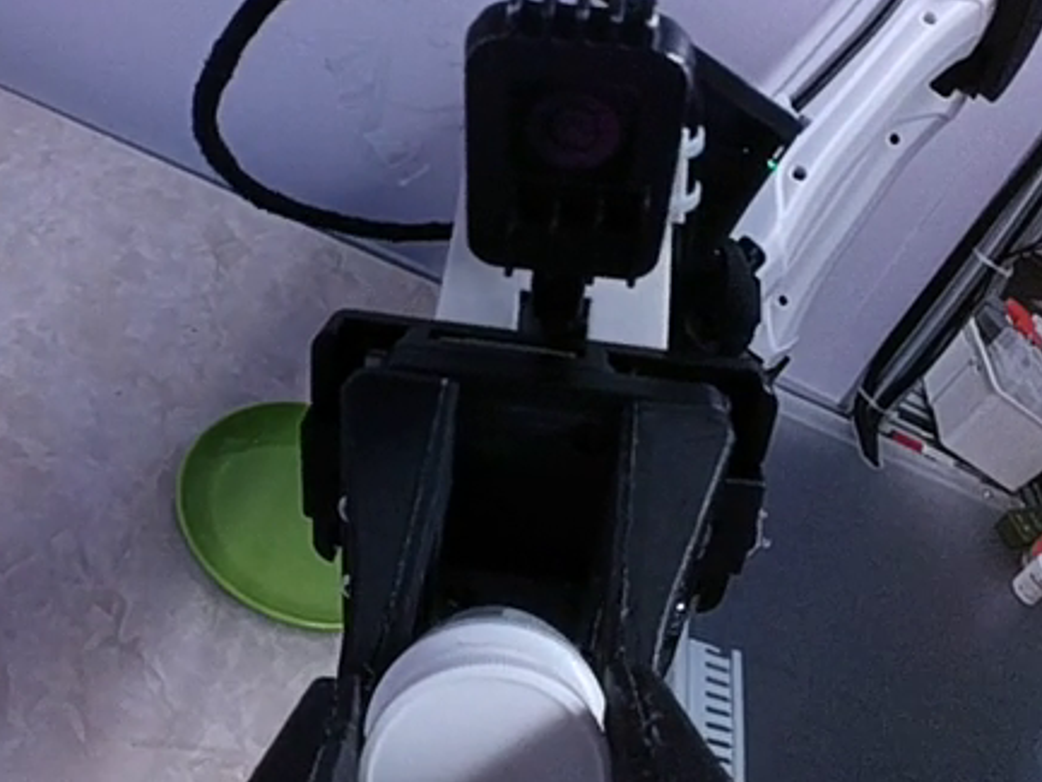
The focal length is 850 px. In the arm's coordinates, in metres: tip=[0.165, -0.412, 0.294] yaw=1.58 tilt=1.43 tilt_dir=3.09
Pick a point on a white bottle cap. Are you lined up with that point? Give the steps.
White bottle cap: pixel (482, 732)
Going straight down, the gripper lands at: (482, 708)
Error right in the image ≈ -0.004 m
Error up in the image ≈ -0.008 m
Image right, in the arm's axes = (cos(yaw), sin(yaw)) = (cos(1.58), sin(1.58)) = (-0.009, 1.000)
Image up, in the arm's axes = (-sin(yaw), cos(yaw)) = (-1.000, -0.009)
Move = error right × image right + error up × image up = -0.004 × (-0.009, 1.000) + (-0.008) × (-1.000, -0.009) = (0.008, -0.004) m
Goal = tip + move = (0.165, -0.412) + (0.008, -0.004) = (0.173, -0.416) m
Distance to move = √(0.008² + (-0.004)²) = 0.009 m
Lined up (within 0.02 m)? 0.009 < 0.02, so yes
